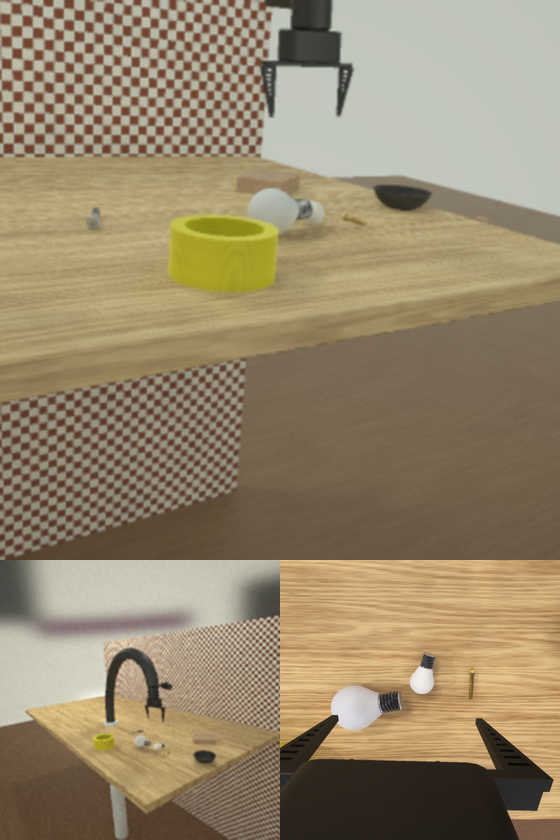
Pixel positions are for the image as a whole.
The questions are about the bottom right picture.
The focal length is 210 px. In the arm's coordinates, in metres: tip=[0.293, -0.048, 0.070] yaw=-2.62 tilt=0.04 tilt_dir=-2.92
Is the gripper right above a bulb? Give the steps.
Bulb: at (423, 675)
Where the gripper would land: (410, 669)
Gap right in the picture ~ 0.017 m
Gap up in the picture ~ 0.001 m
Picture right, in the arm's axes = (cos(yaw), sin(yaw)) = (cos(-2.62), sin(-2.62)) = (-0.867, -0.498)
Picture up, in the arm's axes = (-sin(yaw), cos(yaw)) = (0.498, -0.867)
Move = gap right * picture right + gap up * picture up = 0.017 * (-0.867, -0.498) + 0.001 * (0.498, -0.867) = (-0.014, -0.009) m
Target = tip + move = (0.293, -0.048) + (-0.014, -0.009) = (0.279, -0.057) m
Length of the move = sqrt((-0.014)**2 + (-0.009)**2) = 0.017 m
Lined up (within 0.02 m)? 0.017 < 0.02, so yes
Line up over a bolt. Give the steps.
Bolt: at (471, 682)
Where the gripper would land: (410, 669)
Gap right in the picture ~ 0.082 m
Gap up in the picture ~ -0.015 m
Picture right, in the arm's axes = (cos(yaw), sin(yaw)) = (cos(-2.62), sin(-2.62)) = (-0.867, -0.498)
Picture up, in the arm's axes = (-sin(yaw), cos(yaw)) = (0.498, -0.867)
Move = gap right * picture right + gap up * picture up = 0.082 * (-0.867, -0.498) + (-0.015) * (0.498, -0.867) = (-0.079, -0.028) m
Target = tip + move = (0.293, -0.048) + (-0.079, -0.028) = (0.214, -0.076) m
Length of the move = sqrt((-0.079)**2 + (-0.028)**2) = 0.084 m
Lined up to begin with (within 0.02 m)? 0.084 >= 0.02, so no
